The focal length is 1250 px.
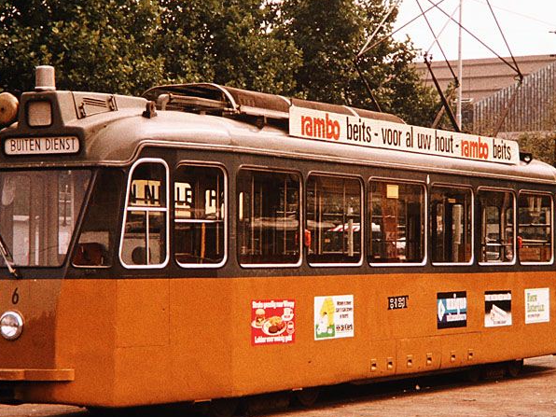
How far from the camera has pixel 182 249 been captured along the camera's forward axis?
37.8 feet

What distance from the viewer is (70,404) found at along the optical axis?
10976 mm

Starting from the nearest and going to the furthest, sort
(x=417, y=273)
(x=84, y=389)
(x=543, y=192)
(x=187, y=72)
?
1. (x=84, y=389)
2. (x=417, y=273)
3. (x=543, y=192)
4. (x=187, y=72)

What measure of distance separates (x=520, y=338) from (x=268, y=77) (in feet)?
75.7

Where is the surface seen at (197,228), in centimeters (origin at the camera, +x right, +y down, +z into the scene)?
(-75, 18, 1167)

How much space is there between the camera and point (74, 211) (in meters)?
11.1

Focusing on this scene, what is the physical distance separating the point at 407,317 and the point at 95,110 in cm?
482

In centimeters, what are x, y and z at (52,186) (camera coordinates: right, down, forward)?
(-202, -20, 1122)

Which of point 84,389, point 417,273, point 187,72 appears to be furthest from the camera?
point 187,72

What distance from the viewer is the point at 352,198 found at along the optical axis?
1363 centimetres

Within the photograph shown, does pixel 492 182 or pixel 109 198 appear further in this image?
pixel 492 182

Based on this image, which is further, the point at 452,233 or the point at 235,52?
the point at 235,52

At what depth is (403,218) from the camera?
1453cm

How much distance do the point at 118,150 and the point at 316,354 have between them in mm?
3344

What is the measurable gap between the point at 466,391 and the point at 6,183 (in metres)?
6.64

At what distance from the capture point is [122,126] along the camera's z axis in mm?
11310

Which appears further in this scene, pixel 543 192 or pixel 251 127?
pixel 543 192

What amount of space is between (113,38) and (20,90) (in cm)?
265

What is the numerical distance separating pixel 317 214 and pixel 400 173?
69.5 inches

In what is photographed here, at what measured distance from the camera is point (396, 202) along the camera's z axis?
14374 mm

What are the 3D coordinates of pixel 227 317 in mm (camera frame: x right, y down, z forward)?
(-483, 1036, 11870)

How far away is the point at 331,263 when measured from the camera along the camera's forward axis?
13.3 m

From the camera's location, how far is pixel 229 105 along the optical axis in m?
12.9
